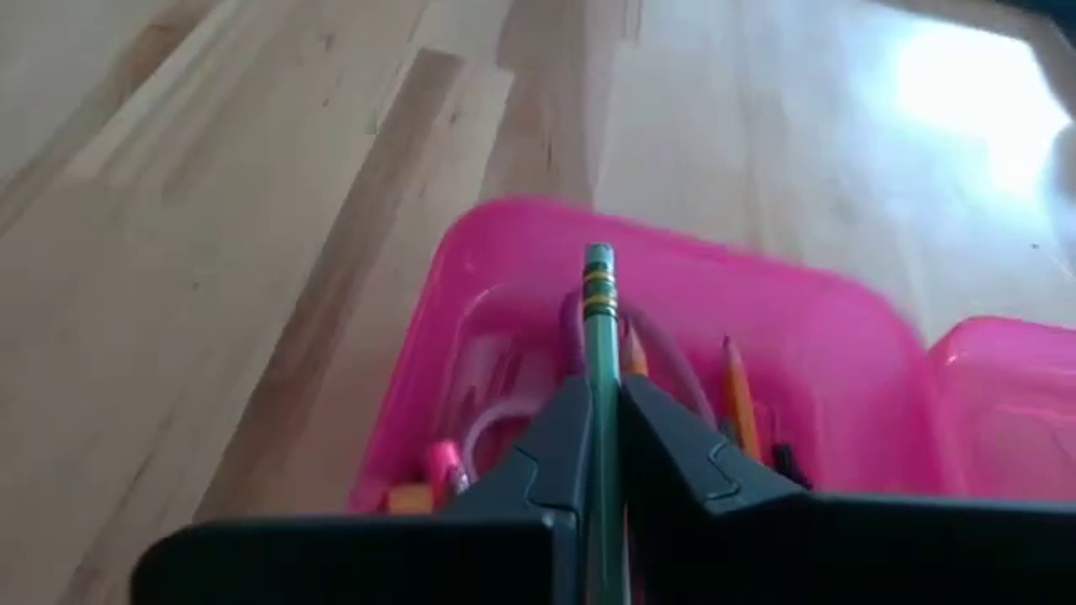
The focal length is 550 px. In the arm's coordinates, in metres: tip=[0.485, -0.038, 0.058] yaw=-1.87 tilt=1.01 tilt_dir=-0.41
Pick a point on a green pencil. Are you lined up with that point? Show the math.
Green pencil: pixel (599, 294)
Spot straight below the gripper: (550, 484)
Error right in the picture ≈ -0.002 m
Error up in the picture ≈ 0.019 m
Picture right, in the arm's axes = (cos(yaw), sin(yaw)) = (cos(-1.87), sin(-1.87)) = (-0.295, -0.956)
Picture up, in the arm's axes = (-sin(yaw), cos(yaw)) = (0.956, -0.295)
Move = error right × picture right + error up × picture up = -0.002 × (-0.295, -0.956) + 0.019 × (0.956, -0.295) = (0.019, -0.004) m
New position = tip + move = (0.485, -0.038) + (0.019, -0.004) = (0.504, -0.042) m
Length of the move = √(0.019² + (-0.004)²) = 0.019 m
Lined up (within 0.02 m)? 0.019 < 0.02, so yes
